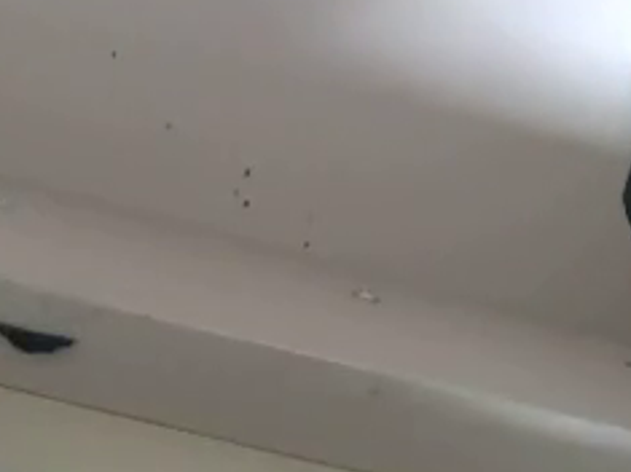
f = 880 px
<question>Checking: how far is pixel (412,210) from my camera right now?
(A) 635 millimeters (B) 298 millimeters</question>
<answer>B</answer>
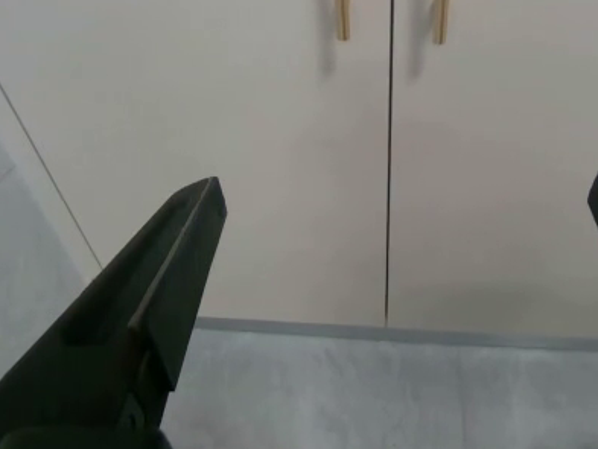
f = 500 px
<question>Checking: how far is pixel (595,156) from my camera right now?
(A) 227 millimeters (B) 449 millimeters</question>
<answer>B</answer>
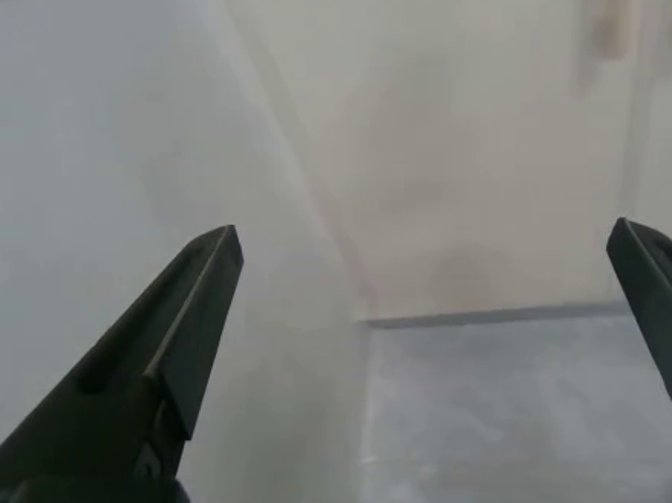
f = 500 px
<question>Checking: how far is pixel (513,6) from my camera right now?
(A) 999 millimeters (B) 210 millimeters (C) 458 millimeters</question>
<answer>C</answer>
